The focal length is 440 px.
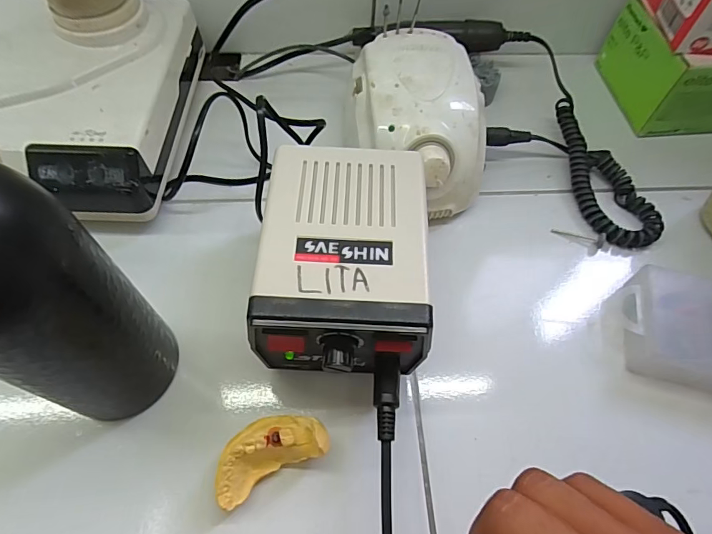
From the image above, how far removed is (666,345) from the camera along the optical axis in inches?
11.46

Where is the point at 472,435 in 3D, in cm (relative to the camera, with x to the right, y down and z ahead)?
(7.5, 10.8, 28.3)

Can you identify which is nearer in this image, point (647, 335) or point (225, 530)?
point (225, 530)

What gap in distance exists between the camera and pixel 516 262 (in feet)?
1.143

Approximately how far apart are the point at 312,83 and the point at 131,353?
31.4 cm

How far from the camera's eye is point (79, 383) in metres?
0.213

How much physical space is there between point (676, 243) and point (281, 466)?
38.0cm

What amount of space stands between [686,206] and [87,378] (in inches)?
18.29

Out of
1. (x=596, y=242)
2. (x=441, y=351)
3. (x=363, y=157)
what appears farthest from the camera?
(x=596, y=242)

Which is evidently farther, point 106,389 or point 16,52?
point 16,52

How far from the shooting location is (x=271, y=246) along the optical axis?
243 mm

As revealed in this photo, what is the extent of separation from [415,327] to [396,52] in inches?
8.94

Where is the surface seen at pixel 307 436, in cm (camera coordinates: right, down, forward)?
(-2.8, 9.8, 25.5)

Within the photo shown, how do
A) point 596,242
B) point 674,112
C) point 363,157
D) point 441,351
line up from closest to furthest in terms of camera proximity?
point 363,157
point 441,351
point 596,242
point 674,112

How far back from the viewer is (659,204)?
1.333ft

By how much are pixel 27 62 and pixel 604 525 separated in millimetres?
443

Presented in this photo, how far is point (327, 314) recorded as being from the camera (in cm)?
22.5

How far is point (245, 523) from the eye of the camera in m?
0.252

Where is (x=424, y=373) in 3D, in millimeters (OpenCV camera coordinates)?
(47, 73, 301)

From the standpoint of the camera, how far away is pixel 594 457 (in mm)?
282

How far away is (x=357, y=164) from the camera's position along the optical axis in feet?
0.907

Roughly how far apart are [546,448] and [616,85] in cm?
35.9
